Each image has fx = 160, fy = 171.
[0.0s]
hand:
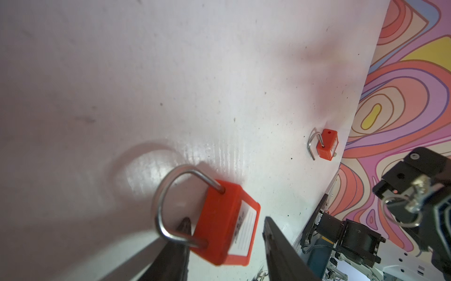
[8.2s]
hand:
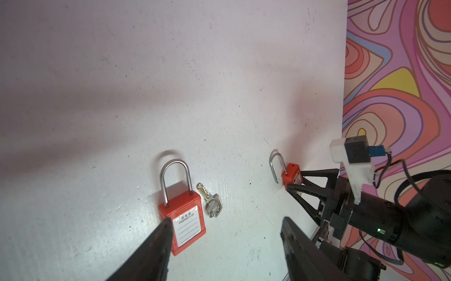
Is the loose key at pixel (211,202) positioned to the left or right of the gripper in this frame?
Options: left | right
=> left
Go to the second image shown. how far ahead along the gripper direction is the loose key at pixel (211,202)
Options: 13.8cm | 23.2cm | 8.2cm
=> 8.2cm
